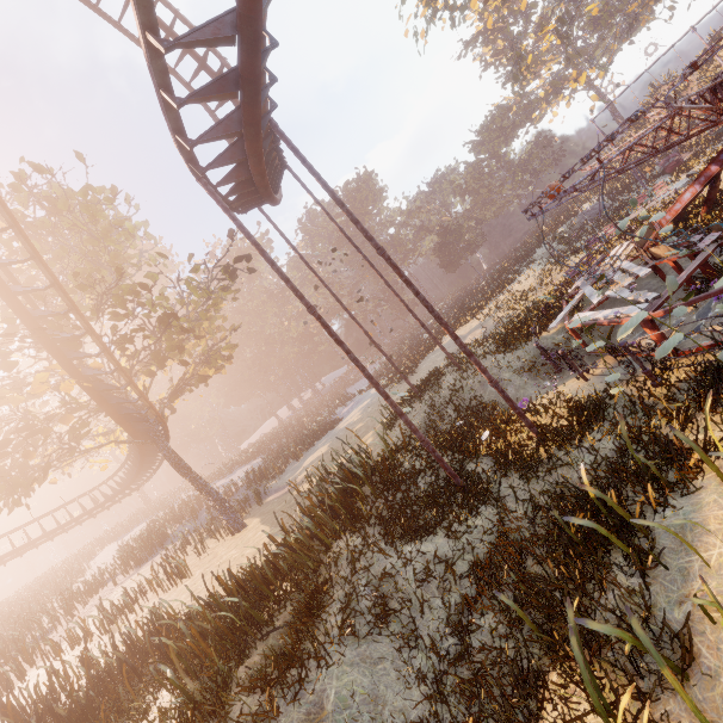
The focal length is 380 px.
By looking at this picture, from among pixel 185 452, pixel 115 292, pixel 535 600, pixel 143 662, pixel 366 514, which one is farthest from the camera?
pixel 185 452

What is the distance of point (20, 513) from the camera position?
66.2 m

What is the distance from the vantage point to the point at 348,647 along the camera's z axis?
6.11m

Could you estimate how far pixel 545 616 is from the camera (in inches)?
199

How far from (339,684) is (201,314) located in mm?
18226

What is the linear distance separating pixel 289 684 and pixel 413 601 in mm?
2234

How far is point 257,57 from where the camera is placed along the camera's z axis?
5.65m

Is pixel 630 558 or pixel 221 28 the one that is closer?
pixel 630 558

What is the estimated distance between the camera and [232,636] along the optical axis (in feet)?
27.9

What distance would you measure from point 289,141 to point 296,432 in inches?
1601

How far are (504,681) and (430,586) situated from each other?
195 centimetres

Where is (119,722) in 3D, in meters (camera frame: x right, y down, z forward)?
(-5.73, 8.56, 9.05)

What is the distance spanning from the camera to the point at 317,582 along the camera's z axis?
7.40 metres

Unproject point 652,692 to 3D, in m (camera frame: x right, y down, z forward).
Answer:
(2.88, 3.29, 3.89)

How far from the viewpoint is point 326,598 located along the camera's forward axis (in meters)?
7.23

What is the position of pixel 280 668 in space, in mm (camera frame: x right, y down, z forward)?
(-1213, 4617, 5774)

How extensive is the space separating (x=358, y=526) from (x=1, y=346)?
15.3 m

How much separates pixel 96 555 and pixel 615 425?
4802 cm

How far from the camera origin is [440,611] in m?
6.30

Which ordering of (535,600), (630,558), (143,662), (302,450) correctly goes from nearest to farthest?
(630,558) → (535,600) → (143,662) → (302,450)

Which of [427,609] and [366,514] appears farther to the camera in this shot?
[366,514]

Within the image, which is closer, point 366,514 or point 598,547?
point 598,547

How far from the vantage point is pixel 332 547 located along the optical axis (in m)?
8.36
